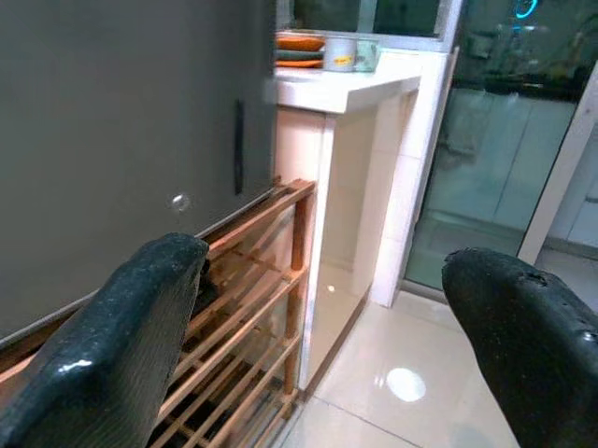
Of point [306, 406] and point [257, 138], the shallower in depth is point [257, 138].
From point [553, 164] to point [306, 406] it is 96 cm.
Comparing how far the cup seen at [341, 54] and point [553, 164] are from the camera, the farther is point [553, 164].
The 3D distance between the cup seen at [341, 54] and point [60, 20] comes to 75 cm.
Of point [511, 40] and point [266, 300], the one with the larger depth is point [511, 40].
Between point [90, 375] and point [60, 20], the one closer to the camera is point [90, 375].
